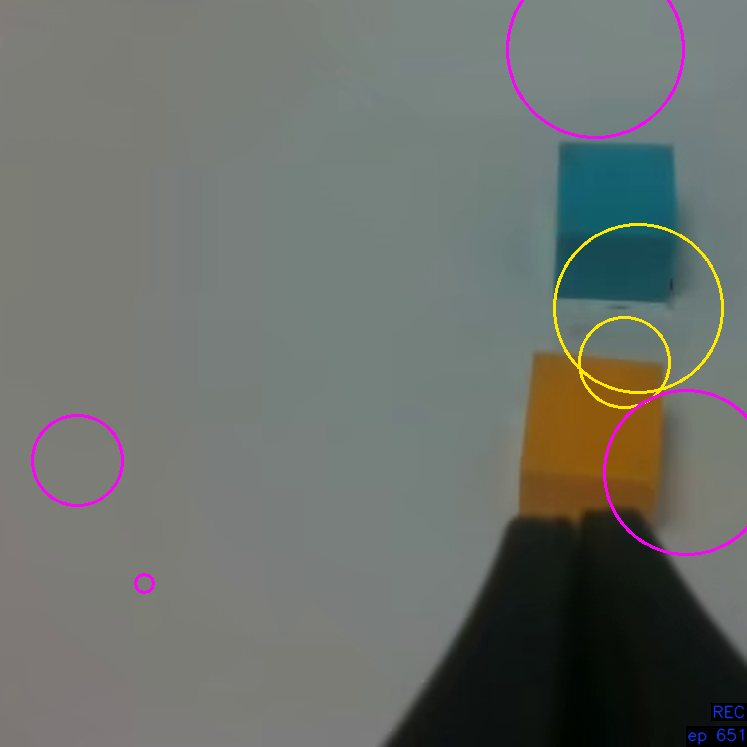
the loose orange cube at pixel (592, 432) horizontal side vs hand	right
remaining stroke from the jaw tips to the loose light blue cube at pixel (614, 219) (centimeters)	28.2
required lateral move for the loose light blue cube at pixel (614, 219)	right
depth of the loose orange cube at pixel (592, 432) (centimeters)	36.1
